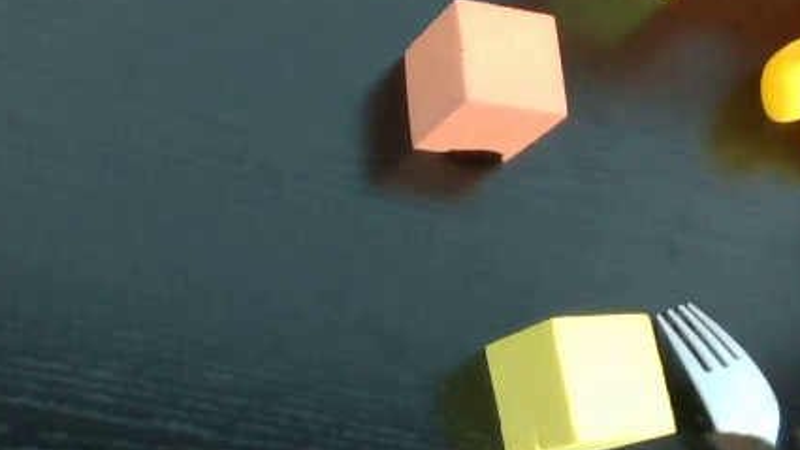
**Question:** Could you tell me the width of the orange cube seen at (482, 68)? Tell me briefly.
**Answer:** Close to 50 mm.

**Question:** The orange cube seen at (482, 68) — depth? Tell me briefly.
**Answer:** 346 mm, roughly.

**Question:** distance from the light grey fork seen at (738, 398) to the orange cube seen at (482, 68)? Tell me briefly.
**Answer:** Close to 139 mm.

